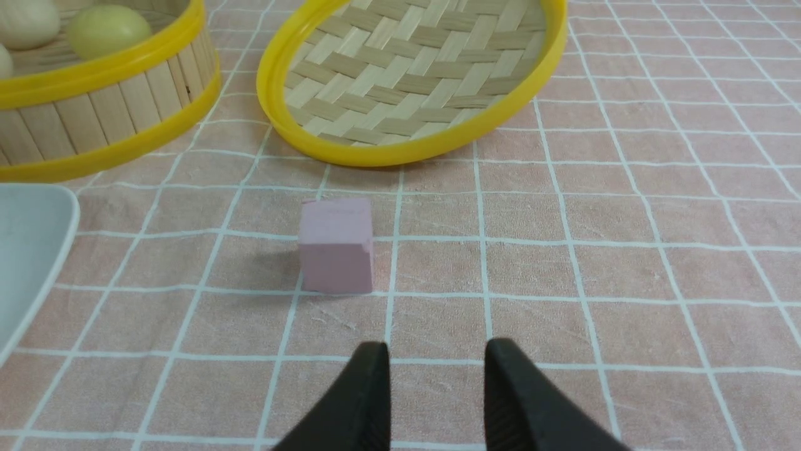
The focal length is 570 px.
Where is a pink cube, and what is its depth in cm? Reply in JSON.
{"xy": [335, 237], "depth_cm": 26.9}
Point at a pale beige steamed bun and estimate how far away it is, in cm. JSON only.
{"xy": [34, 35], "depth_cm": 45.2}
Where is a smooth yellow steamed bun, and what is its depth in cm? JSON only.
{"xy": [107, 29], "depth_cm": 41.3}
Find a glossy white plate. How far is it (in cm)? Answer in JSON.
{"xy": [40, 210], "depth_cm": 31.3}
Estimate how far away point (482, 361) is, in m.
0.257
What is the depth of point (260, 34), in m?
0.526
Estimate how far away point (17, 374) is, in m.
0.257
